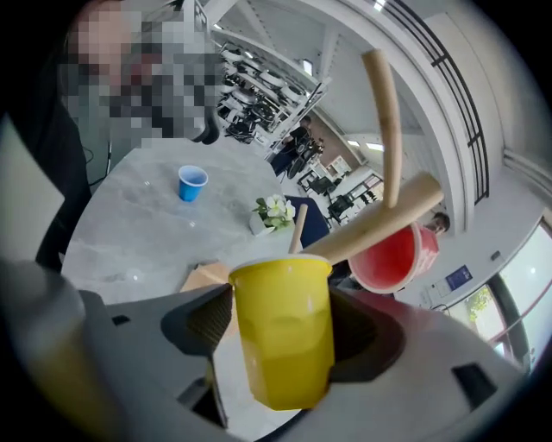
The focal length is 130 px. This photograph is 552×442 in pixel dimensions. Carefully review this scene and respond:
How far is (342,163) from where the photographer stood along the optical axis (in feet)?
13.911

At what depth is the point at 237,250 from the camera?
1.098ft

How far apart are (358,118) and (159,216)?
463.5 cm

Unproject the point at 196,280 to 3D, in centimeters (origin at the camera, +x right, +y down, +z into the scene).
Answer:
(-16.2, 11.4, 21.8)

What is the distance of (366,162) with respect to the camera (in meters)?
3.914

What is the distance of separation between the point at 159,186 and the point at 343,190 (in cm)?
512.7

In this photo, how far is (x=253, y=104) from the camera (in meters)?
1.286

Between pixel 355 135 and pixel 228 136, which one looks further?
pixel 355 135

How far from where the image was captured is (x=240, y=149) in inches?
27.74

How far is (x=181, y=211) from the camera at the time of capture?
283mm

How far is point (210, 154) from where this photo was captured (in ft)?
1.611

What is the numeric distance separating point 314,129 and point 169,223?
17.815ft

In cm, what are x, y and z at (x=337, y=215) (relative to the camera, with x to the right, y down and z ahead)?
(182.6, -20.6, 381.8)

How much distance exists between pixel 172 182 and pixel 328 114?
6016mm

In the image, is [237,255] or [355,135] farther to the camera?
[355,135]

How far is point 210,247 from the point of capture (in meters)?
0.289

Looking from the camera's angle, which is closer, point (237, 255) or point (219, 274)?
point (219, 274)
